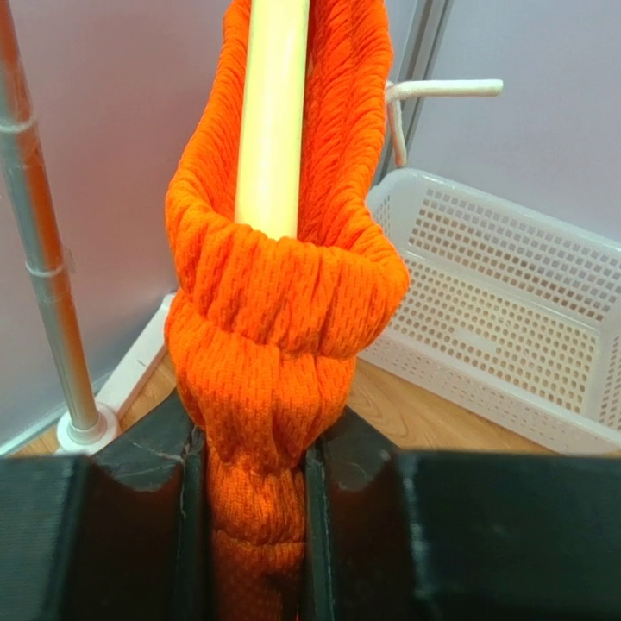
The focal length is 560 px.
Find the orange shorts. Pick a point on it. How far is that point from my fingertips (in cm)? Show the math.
Where the fingertips would meet: pixel (262, 372), depth ≈ 14.9 cm
Orange shorts: pixel (284, 310), depth ≈ 7.9 cm
Ahead = object depth − fingertip depth = 7.9 − 14.9 = -7.0 cm
Right of the fingertips ≈ 0.3 cm
Down from the fingertips ≈ -1.7 cm
Total distance = √(ahead² + right² + down²) = √((-7.0)² + 0.3² + (-1.7)²) = 7.2 cm
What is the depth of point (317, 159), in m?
0.106
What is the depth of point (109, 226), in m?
0.518
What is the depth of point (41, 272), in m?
0.337
